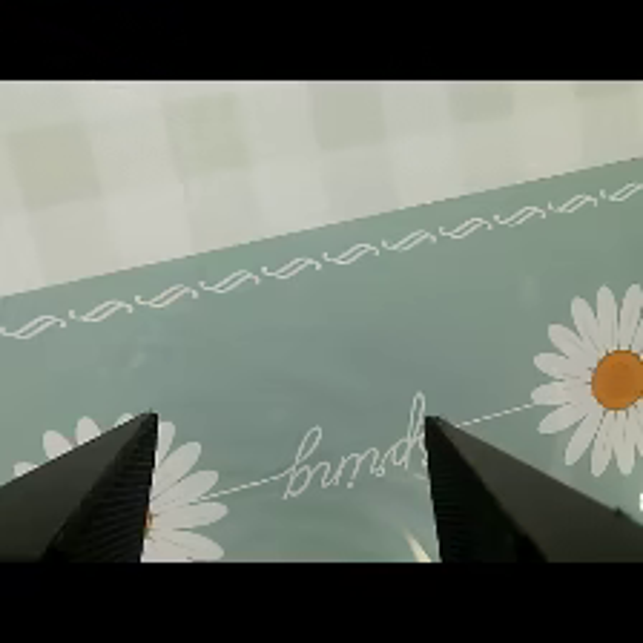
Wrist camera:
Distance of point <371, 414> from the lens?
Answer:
396 mm
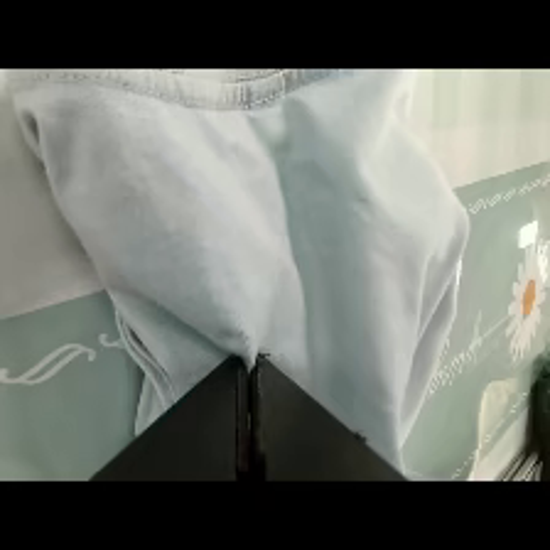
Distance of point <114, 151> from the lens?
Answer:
173 mm
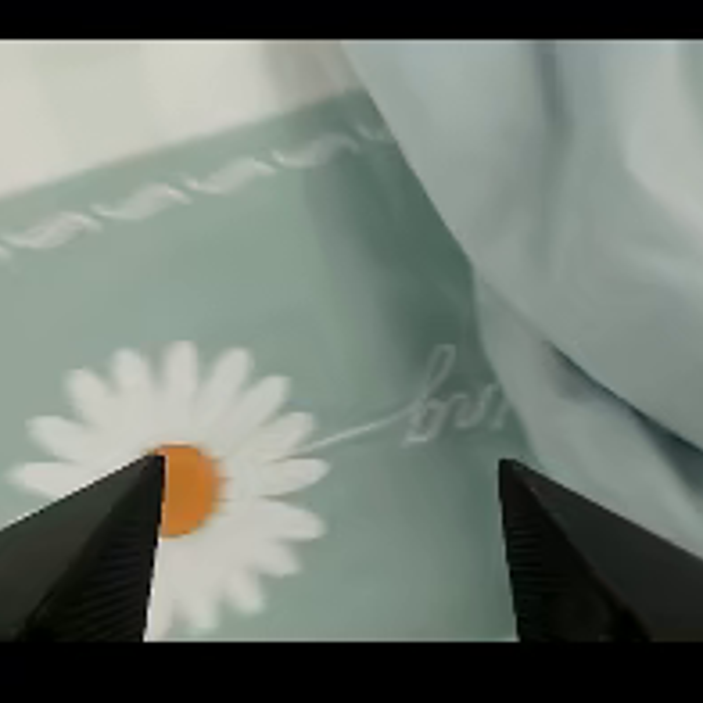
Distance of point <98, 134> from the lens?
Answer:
325 mm
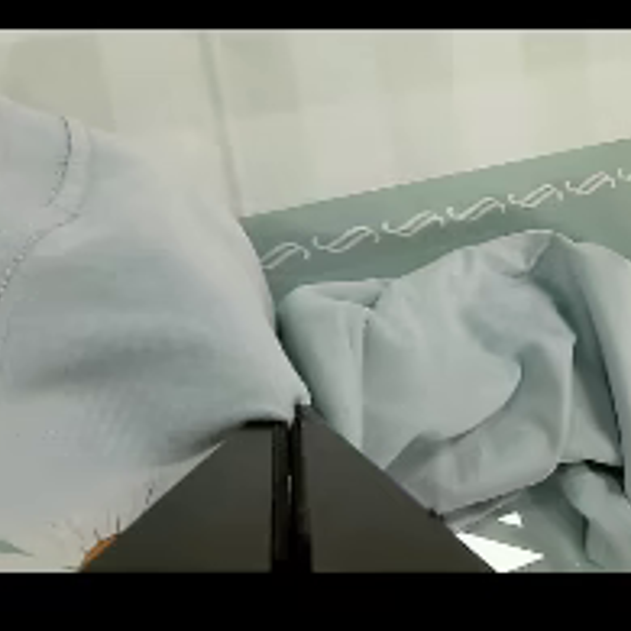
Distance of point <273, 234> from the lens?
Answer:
322 mm
